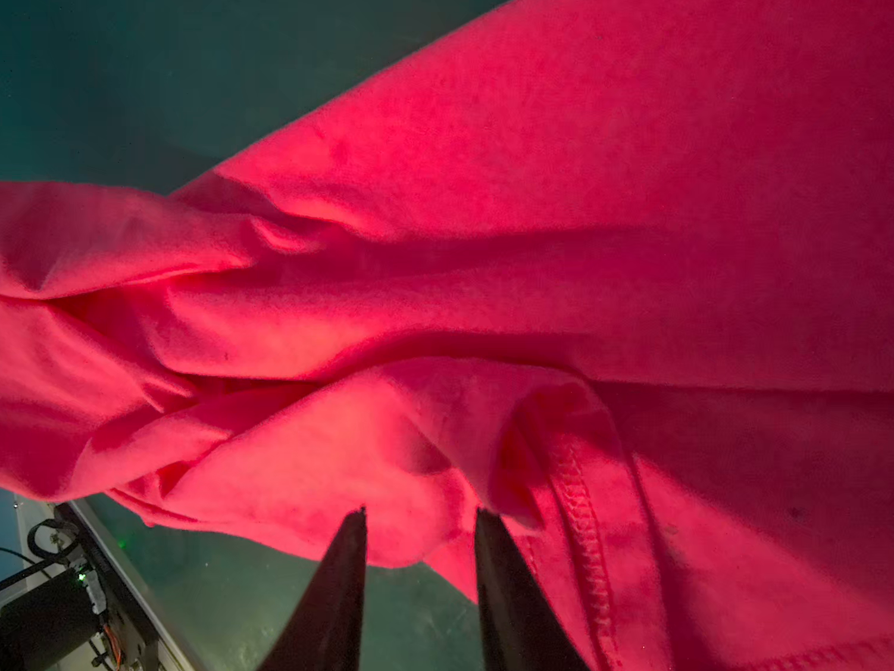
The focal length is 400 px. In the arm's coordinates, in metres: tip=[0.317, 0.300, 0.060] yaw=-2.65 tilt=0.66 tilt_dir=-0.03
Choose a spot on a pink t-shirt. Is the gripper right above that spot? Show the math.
Pink t-shirt: pixel (582, 221)
Going straight down, the gripper lands at: (459, 487)
Gap right in the picture ≈ 0.027 m
Gap up in the picture ≈ 0.071 m
Picture right, in the arm's axes = (cos(yaw), sin(yaw)) = (cos(-2.65), sin(-2.65)) = (-0.882, -0.472)
Picture up, in the arm's axes = (-sin(yaw), cos(yaw)) = (0.472, -0.882)
Move = gap right × picture right + gap up × picture up = 0.027 × (-0.882, -0.472) + 0.071 × (0.472, -0.882) = (0.010, -0.075) m
New position = tip + move = (0.317, 0.300) + (0.010, -0.075) = (0.327, 0.225) m
Length of the move = √(0.010² + (-0.075)²) = 0.076 m
Lined up (within 0.02 m)? 0.076 ≥ 0.02, so no
